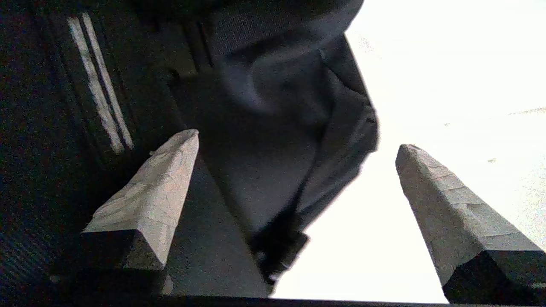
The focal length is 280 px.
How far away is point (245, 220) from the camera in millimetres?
171

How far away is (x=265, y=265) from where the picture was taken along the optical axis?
184 millimetres

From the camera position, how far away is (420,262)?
0.494 metres

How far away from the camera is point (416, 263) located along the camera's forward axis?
0.480m

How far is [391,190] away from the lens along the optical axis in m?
0.452

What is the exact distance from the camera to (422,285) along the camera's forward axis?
1.614ft

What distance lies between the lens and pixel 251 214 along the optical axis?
6.69 inches

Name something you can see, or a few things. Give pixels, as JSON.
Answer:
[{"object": "garment", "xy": [290, 128]}, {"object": "bright white board", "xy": [448, 63]}]

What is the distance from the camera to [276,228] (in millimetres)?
190
